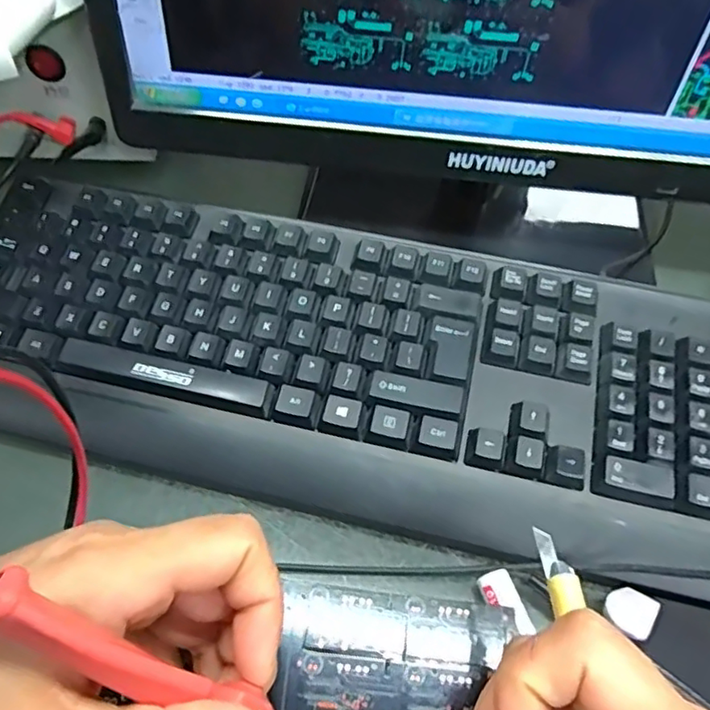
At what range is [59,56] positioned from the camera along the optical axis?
37.0 centimetres

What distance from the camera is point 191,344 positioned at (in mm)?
317

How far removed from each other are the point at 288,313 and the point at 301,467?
8.2cm

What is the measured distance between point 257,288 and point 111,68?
0.471 ft

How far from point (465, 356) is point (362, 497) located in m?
0.090

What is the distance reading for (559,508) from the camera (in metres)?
0.295

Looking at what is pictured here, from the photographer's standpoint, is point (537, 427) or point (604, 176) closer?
point (537, 427)

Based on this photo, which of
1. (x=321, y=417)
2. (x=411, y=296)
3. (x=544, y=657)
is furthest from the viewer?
(x=411, y=296)

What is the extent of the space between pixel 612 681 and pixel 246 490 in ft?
0.654

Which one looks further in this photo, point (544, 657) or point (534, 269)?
point (534, 269)

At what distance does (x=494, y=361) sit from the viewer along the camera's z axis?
0.324 metres

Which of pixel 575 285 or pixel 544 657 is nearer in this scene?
pixel 544 657

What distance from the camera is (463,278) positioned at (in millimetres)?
343

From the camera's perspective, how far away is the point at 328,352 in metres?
0.318

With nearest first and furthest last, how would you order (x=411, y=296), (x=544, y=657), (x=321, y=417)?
1. (x=544, y=657)
2. (x=321, y=417)
3. (x=411, y=296)

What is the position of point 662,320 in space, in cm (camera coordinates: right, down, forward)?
(16.5, -1.8, 33.9)

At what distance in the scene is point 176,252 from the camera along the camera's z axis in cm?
34.7

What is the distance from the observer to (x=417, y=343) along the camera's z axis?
12.65 inches

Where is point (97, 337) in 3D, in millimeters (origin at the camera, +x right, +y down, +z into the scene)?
(-138, -9, 318)

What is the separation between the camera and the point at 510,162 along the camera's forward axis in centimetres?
34.8

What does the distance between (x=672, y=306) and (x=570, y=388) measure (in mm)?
81

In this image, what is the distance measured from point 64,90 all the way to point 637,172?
13.58 inches

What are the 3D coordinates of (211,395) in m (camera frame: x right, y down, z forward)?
(-0.074, 0.021, 0.306)
